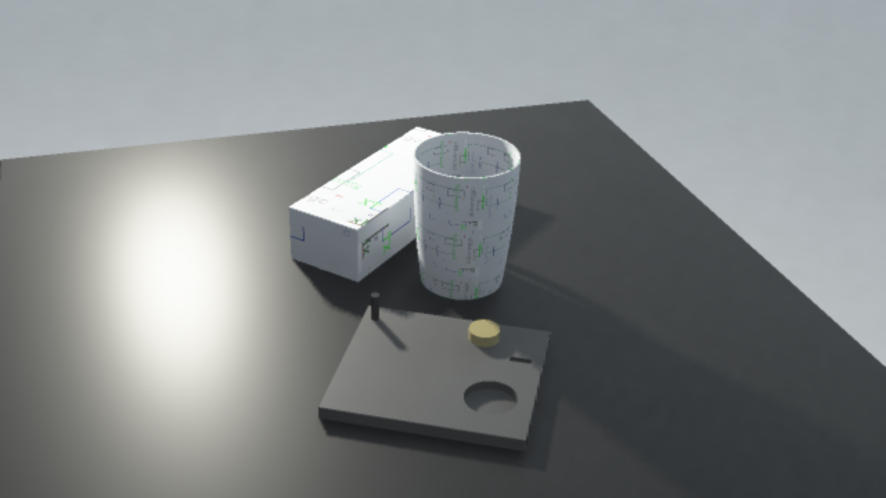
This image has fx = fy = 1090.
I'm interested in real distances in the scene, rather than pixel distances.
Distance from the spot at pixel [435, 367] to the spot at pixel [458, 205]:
15cm
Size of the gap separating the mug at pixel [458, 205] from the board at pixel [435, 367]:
4cm
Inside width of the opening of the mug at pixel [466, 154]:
9cm
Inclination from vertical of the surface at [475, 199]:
2°
